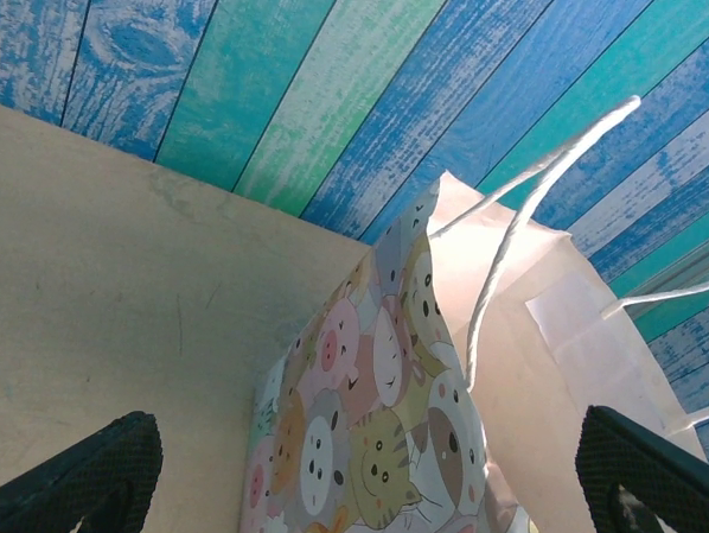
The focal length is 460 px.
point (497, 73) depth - 52.0 cm
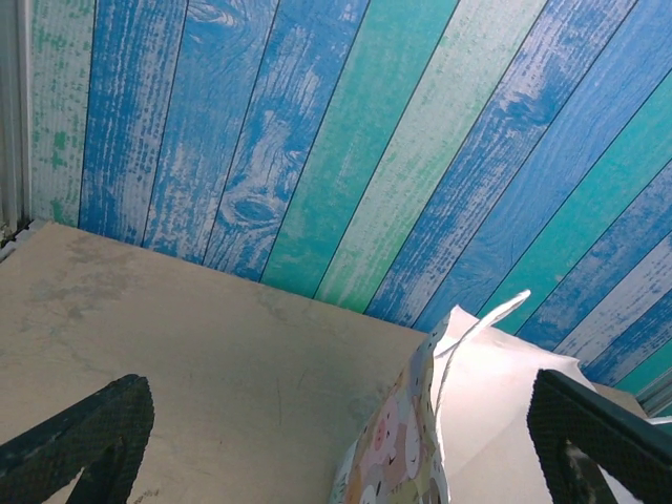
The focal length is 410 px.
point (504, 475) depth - 36.7 cm
